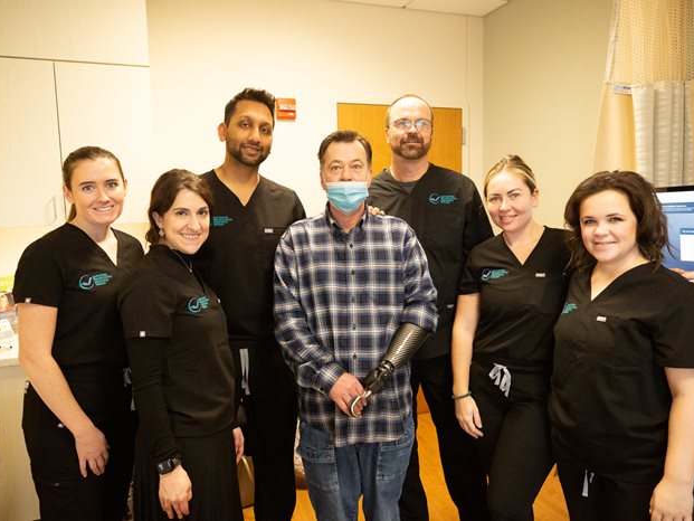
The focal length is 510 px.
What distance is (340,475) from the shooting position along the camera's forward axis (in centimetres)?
162

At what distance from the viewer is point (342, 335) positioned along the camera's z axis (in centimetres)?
157

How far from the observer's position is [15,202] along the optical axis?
247 cm

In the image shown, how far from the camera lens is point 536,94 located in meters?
3.46

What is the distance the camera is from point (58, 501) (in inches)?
58.9

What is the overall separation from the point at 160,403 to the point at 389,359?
25.8 inches

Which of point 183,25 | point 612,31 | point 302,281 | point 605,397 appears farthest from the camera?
point 183,25

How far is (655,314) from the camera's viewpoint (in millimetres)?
1325

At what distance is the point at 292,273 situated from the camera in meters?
1.62

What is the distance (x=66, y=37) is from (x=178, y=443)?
2.13 m

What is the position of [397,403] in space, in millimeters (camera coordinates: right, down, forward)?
(158, 450, 1606)

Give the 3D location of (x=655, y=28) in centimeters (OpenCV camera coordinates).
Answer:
(137, -103, 227)

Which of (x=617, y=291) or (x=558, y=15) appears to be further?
(x=558, y=15)

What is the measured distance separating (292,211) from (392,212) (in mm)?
421

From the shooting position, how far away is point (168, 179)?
1535mm

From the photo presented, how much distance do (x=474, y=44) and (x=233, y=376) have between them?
340cm

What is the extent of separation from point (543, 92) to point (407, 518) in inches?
109

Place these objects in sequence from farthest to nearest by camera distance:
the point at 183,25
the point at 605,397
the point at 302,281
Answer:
1. the point at 183,25
2. the point at 302,281
3. the point at 605,397

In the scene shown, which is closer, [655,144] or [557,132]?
[655,144]

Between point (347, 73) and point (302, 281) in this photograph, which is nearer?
point (302, 281)

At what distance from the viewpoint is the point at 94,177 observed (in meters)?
1.56

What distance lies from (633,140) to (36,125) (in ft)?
9.33

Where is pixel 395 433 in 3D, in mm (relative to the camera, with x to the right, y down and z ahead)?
(149, 538, 1585)
